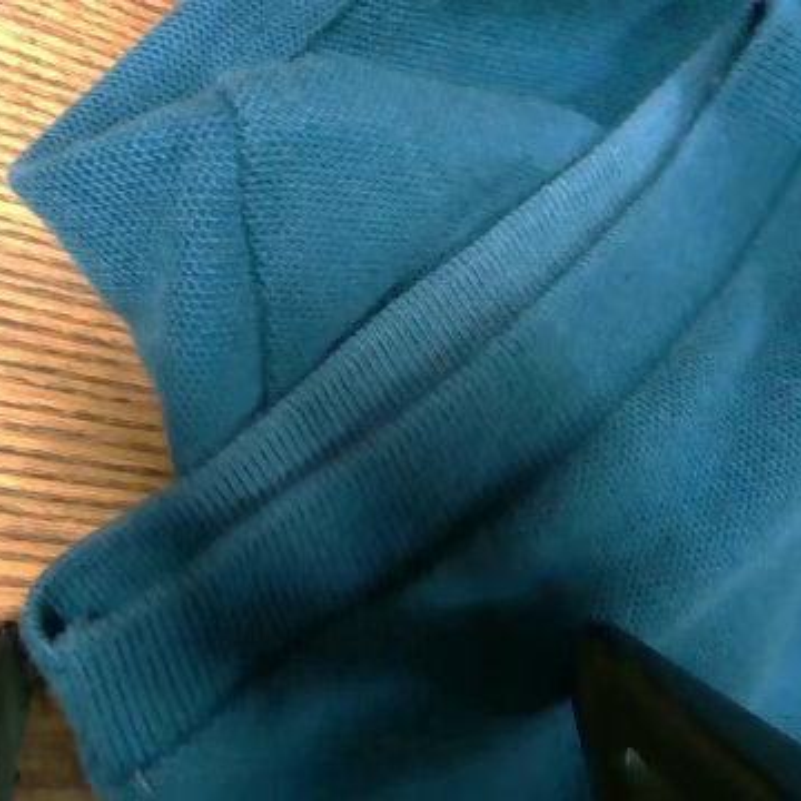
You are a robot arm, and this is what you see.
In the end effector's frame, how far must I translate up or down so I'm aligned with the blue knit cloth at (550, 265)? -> 44 mm up.
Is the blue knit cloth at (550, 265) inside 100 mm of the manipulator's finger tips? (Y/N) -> Y.
